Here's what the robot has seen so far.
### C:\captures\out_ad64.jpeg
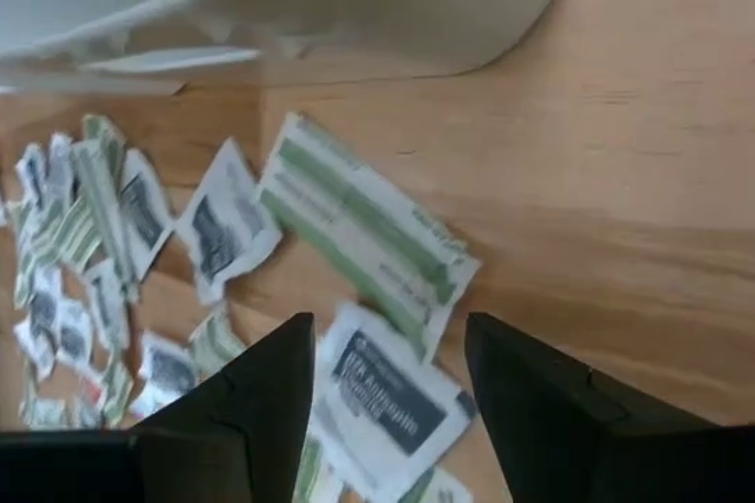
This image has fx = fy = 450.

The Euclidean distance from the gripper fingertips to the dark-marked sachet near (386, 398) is 0.04 m.
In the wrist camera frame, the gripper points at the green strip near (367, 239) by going up.
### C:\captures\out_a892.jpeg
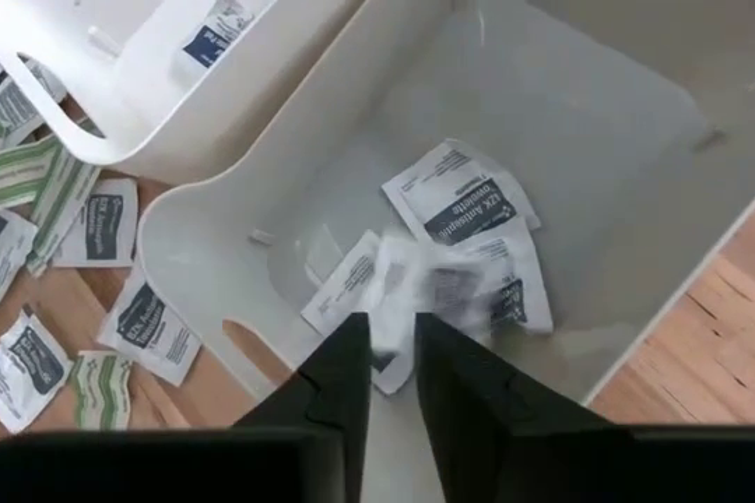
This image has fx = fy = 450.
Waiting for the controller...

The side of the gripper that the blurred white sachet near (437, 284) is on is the right.
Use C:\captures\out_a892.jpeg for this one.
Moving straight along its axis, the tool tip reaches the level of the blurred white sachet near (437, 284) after 0.08 m.
